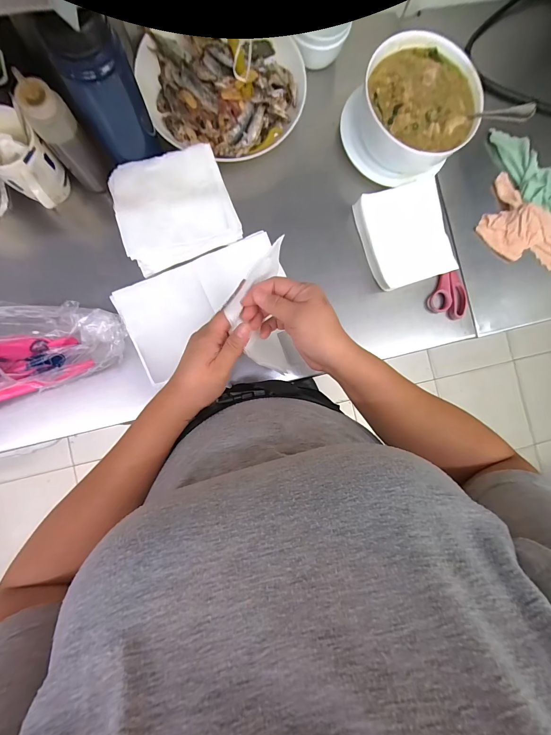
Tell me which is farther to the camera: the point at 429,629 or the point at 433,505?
the point at 433,505

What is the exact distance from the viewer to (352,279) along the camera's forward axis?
1.716ft

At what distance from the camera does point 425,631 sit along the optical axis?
132 millimetres

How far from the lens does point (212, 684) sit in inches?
5.08

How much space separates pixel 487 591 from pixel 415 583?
36 mm

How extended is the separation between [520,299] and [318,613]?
2.048 ft

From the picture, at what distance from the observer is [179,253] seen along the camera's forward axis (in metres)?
0.463

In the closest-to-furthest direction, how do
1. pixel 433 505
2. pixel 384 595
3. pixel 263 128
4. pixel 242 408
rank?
pixel 384 595 → pixel 433 505 → pixel 242 408 → pixel 263 128

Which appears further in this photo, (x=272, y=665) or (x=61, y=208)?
(x=61, y=208)

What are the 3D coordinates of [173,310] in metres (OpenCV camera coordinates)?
(-0.157, -0.088, 0.472)

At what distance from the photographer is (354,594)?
14.5 centimetres

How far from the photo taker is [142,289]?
0.464 metres

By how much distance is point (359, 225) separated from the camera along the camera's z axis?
50.6 centimetres

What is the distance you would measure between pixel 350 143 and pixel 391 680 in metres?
0.629

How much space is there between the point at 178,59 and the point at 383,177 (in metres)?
0.355

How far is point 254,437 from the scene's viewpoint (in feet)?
0.954

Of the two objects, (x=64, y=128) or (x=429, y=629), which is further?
(x=64, y=128)

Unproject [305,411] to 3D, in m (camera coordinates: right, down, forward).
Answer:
(0.032, 0.046, 0.324)

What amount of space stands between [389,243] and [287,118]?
24.9 centimetres

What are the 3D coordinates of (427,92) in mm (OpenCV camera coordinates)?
(229, -413, 462)

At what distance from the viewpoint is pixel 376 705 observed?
4.59 inches

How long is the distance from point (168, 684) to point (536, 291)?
0.707 meters

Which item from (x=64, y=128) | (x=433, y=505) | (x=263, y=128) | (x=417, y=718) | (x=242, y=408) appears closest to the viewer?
(x=417, y=718)
